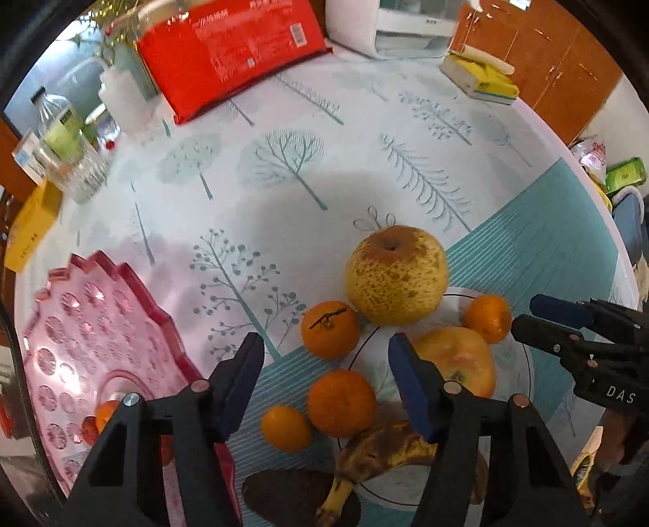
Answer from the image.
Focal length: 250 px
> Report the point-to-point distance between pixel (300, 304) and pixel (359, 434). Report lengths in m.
0.105 m
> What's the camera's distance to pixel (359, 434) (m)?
0.134 m
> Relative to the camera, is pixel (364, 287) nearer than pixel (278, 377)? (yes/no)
Yes
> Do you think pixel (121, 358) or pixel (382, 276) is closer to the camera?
Pixel (382, 276)
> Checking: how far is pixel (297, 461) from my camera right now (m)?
0.151 m
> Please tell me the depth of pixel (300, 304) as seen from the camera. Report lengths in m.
0.190 m
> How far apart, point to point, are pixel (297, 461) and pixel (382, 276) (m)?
0.152 m
